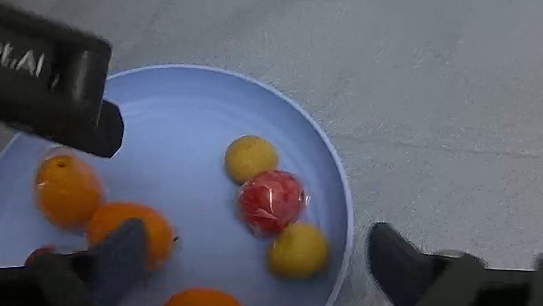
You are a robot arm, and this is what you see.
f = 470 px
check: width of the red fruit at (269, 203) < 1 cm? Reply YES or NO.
NO
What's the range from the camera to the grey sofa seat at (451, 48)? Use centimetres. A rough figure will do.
around 30 cm
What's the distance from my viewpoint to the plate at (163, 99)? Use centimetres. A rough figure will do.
around 27 cm
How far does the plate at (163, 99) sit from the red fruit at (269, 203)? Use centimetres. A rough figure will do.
around 10 cm
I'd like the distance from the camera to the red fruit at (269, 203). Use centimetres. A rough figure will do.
around 21 cm
